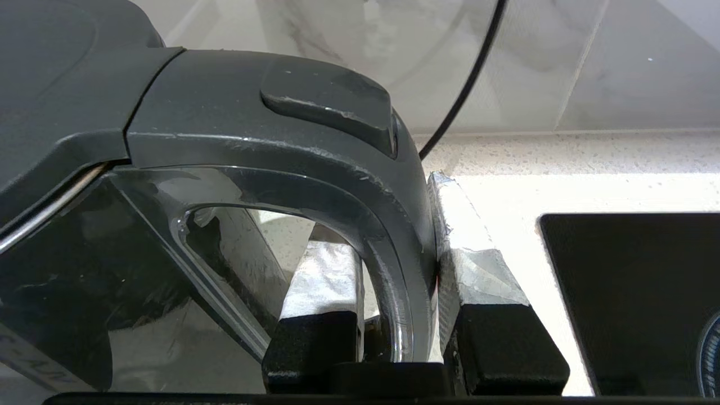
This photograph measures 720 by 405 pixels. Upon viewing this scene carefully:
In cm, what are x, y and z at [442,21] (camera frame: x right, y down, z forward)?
(6.8, -15.3, 30.2)

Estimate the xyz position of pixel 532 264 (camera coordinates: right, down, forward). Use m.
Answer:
(0.155, 0.051, 0.330)

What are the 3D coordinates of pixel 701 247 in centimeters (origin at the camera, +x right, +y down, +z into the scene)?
(30.6, 3.6, 32.6)

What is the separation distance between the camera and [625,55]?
314 millimetres

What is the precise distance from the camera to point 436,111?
1.193 feet

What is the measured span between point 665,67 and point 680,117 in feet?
0.226

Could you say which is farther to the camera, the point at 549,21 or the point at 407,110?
the point at 407,110

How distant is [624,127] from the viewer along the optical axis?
36.8 centimetres

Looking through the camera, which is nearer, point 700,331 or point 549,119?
point 700,331

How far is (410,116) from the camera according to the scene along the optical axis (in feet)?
1.216

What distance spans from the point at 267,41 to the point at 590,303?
35.0 centimetres

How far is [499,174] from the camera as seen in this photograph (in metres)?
0.396

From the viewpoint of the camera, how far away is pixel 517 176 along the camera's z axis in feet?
1.294

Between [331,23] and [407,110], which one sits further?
[407,110]

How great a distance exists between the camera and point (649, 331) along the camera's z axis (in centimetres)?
28.1

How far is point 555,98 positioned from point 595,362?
0.232 m

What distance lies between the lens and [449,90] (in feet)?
1.136

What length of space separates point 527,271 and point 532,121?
0.494 ft

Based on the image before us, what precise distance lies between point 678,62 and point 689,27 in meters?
0.030

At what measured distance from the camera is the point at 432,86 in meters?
0.345

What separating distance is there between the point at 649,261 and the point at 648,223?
0.046 meters
